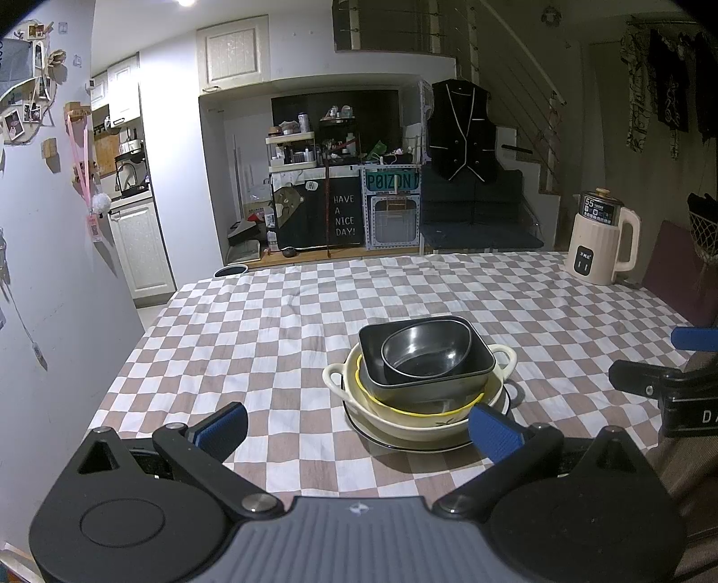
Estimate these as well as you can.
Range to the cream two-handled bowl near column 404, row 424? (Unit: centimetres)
31.8
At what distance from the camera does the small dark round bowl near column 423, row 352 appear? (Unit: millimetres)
394
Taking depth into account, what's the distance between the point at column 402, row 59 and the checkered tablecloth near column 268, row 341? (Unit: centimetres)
204.2
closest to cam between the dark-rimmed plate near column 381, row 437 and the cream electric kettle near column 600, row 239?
dark-rimmed plate
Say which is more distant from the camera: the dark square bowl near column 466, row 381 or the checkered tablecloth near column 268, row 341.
checkered tablecloth
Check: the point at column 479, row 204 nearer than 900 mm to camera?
no
